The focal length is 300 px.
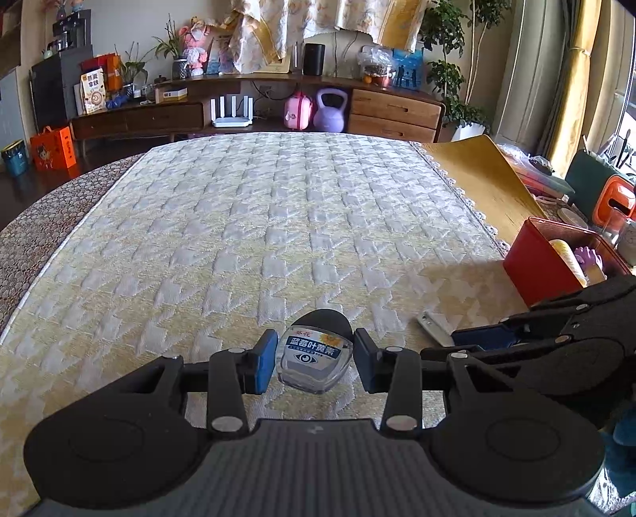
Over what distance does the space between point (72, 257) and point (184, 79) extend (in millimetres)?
1719

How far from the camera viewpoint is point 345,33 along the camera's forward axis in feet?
4.618

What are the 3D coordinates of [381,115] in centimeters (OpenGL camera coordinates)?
(36.2, 80.9, -143.8)

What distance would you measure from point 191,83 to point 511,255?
1888 millimetres

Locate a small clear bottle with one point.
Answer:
(316, 358)

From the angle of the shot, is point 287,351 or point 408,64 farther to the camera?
point 408,64

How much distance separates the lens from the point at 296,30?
1305 millimetres

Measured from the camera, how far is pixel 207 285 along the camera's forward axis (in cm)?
23.3

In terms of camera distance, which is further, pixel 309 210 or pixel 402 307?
pixel 309 210

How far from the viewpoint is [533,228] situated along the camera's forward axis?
239 millimetres

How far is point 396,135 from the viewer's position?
150.3 cm

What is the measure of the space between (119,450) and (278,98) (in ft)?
6.527

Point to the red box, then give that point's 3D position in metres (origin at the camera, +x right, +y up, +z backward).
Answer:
(537,267), at (0.218, -0.002, -0.232)

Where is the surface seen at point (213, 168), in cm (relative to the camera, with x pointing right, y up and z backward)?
(-14.8, 14.1, -40.1)

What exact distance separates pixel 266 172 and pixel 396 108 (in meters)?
1.333

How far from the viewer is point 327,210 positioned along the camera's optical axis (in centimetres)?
33.4

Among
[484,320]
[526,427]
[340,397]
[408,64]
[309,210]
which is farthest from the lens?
[408,64]

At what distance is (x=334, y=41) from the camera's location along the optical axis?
145.1 centimetres

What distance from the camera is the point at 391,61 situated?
1.365 m

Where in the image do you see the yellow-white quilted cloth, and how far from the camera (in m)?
(278, 223), 0.307 m
